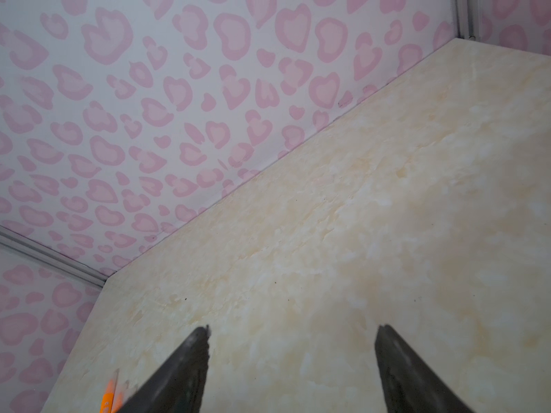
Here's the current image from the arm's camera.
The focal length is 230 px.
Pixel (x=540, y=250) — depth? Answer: Pixel (x=540, y=250) sits about 19.2 centimeters away.
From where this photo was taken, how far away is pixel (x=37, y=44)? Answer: I'd estimate 45.5 centimeters.
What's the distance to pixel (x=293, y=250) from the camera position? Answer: Its depth is about 37.1 centimeters.
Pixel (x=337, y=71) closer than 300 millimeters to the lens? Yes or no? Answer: no
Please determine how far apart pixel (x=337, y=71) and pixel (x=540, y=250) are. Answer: Just about 45.7 centimeters.
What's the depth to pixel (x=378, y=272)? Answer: Approximately 26.9 centimeters.
